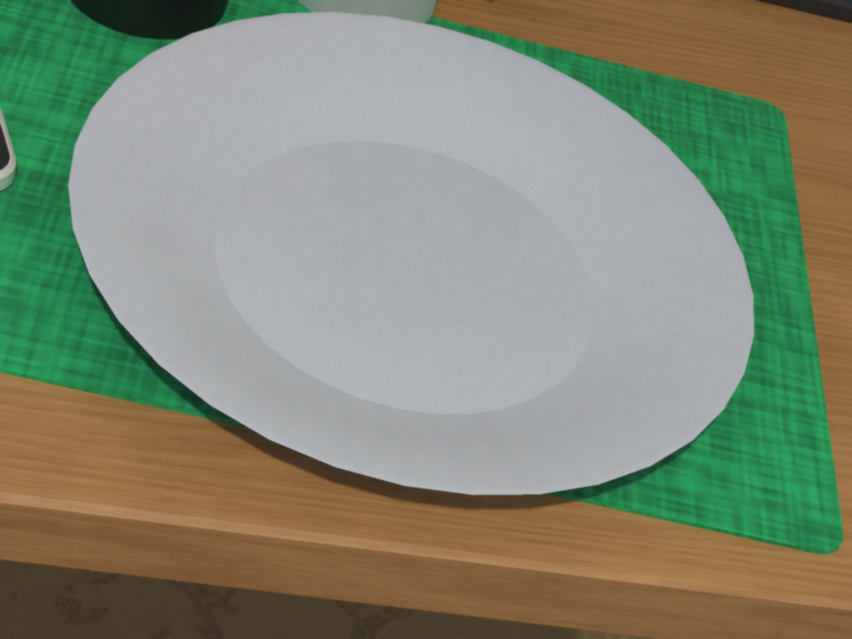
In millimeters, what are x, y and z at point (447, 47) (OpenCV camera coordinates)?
(8, -97, 619)

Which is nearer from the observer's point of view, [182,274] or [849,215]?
[182,274]

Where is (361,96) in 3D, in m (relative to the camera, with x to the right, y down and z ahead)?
(-0.022, -0.078, 0.604)

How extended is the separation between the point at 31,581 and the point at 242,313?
0.778 meters

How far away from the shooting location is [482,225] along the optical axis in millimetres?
580

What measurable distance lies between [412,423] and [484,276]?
7.7 centimetres

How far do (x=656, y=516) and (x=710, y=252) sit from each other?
10.4 centimetres

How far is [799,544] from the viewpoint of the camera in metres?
0.518

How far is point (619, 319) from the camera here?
55.9cm

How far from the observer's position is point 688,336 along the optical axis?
548 mm

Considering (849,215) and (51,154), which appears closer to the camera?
(51,154)

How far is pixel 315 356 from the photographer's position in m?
0.517

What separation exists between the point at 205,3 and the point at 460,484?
232 mm

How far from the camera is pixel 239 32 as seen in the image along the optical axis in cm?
59.2

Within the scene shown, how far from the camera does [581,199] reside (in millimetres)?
596

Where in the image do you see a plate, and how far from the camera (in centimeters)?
(411, 253), 56.1 centimeters

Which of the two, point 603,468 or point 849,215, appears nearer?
point 603,468

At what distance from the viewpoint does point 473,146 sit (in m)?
0.606
